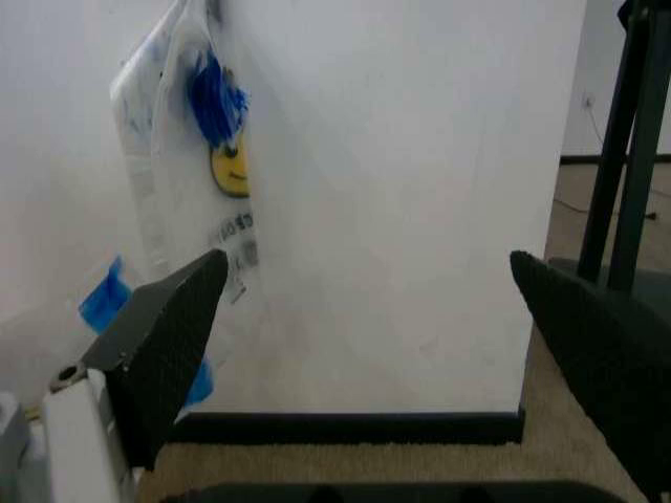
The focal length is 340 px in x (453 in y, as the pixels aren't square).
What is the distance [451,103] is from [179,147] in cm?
35.7

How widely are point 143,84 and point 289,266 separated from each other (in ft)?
0.924

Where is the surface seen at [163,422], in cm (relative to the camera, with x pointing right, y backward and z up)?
(-4.0, -8.1, -3.0)

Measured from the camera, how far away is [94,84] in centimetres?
48.1

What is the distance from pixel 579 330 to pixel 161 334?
108 mm

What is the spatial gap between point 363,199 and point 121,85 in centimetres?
35.7

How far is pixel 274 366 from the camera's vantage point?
0.598 metres

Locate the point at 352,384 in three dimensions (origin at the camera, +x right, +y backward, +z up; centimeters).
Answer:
(3.9, -60.3, -17.0)

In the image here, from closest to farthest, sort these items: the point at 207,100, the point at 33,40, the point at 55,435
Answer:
1. the point at 55,435
2. the point at 207,100
3. the point at 33,40

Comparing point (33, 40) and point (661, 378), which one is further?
point (33, 40)

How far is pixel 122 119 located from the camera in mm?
472

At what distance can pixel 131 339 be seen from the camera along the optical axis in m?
0.077

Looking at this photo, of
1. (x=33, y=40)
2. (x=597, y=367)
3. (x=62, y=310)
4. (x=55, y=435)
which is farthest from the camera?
(x=62, y=310)

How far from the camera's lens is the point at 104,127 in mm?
497

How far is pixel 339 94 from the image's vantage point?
1.562 ft

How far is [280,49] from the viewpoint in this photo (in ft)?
1.519

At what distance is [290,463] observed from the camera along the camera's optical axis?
0.611 meters

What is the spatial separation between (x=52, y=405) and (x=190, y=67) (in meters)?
0.348

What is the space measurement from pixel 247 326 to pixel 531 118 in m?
0.476

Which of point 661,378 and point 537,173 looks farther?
point 537,173

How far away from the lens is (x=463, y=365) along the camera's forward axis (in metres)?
0.586

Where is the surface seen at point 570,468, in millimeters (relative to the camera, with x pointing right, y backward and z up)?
(420, -588, -280)

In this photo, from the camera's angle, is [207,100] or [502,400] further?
[502,400]
